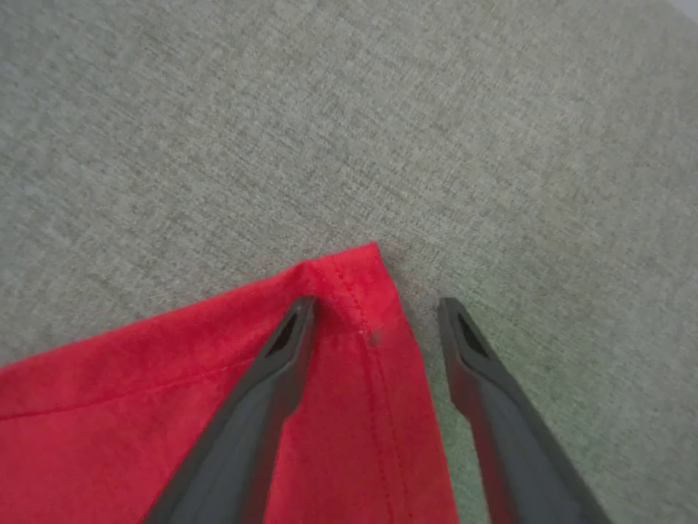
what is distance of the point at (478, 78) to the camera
13.0 cm
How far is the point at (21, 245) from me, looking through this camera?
10.6 cm
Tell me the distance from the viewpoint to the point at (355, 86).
12.3 cm
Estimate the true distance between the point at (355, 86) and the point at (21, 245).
11.2 cm
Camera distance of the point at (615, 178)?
13.4 cm
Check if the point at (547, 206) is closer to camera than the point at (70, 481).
nope
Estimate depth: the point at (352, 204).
11.8 cm
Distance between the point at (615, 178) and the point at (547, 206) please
3.6 cm
